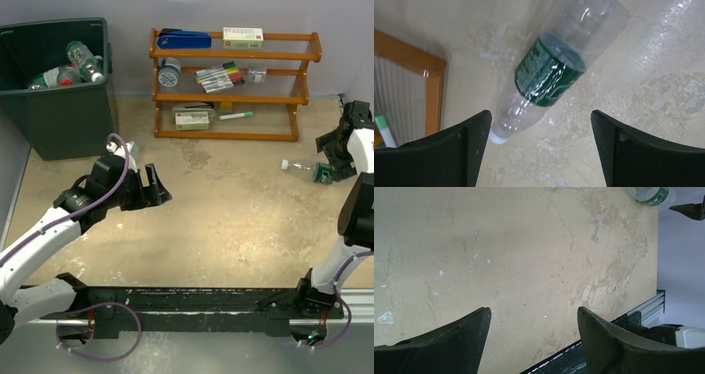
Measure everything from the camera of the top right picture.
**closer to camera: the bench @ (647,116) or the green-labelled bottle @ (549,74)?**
the green-labelled bottle

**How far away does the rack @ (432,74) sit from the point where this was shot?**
around 0.224 metres

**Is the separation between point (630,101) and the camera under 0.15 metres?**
nope

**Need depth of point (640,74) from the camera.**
around 0.202 metres

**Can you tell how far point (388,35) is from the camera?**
around 0.240 metres

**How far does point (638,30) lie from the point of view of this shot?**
around 0.181 metres

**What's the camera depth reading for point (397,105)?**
around 0.306 metres

